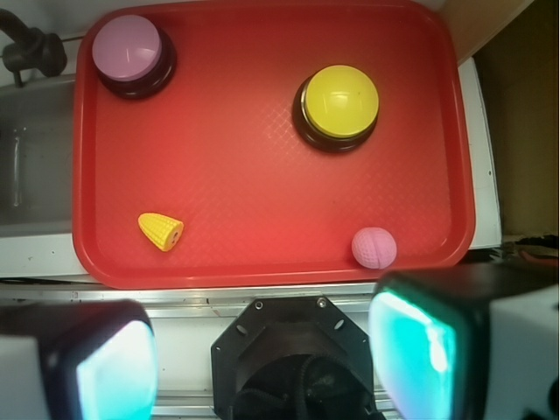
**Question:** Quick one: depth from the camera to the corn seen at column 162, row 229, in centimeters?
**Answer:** Somewhere near 26.8 centimeters.

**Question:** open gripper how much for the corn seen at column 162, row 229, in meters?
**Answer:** Roughly 0.027 meters.

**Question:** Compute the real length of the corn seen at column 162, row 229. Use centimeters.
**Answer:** It measures roughly 4.3 centimeters.

